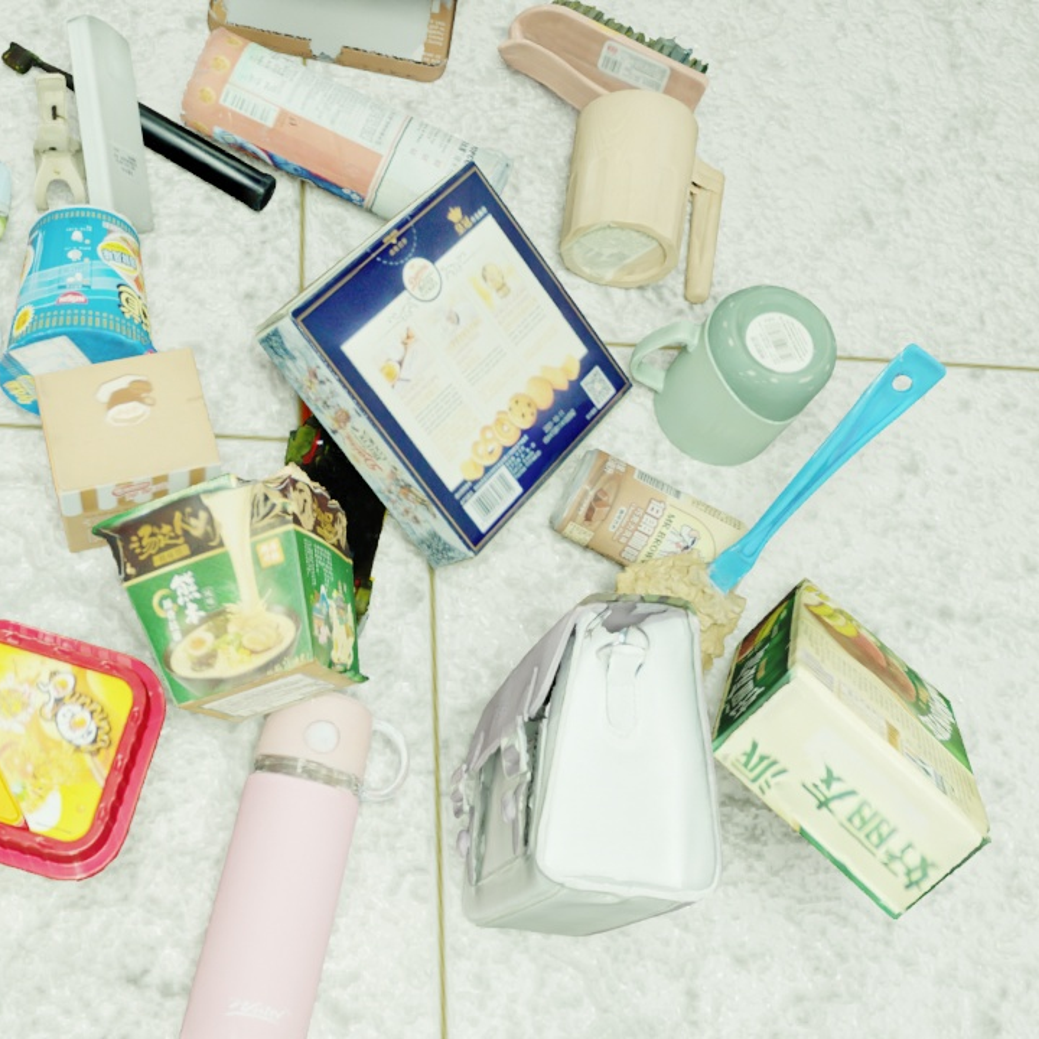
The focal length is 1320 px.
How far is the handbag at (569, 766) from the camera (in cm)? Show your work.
Edges: (590, 595), (588, 936)
Real size across the view ≈ 17.6 cm
Size in the image = √((590 - 588)² + (936 - 595)²) = 341 px
Distance = focal length × real size / size in the image = 1320 × 17.6 / 341 = 68.1 cm
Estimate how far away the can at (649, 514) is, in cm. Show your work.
Edges: (574, 461), (736, 541)
Real size across the view ≈ 11.2 cm
Size in the image = √((736 - 574)² + (541 - 461)²) = 181 px
Distance = focal length × real size / size in the image = 1320 × 11.2 / 181 = 81.7 cm
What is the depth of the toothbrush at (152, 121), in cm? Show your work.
Edges: (8, 47), (271, 198)
Real size across the view ≈ 20.7 cm
Size in the image = √((271 - 8)² + (198 - 47)²) = 303 px
Distance = focal length × real size / size in the image = 1320 × 20.7 / 303 = 90.2 cm
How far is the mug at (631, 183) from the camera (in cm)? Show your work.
Edges: (638, 90), (638, 288)
Real size across the view ≈ 13.5 cm
Size in the image = 288 - 90 = 198 px
Distance = focal length × real size / size in the image = 1320 × 13.5 / 198 = 90.0 cm
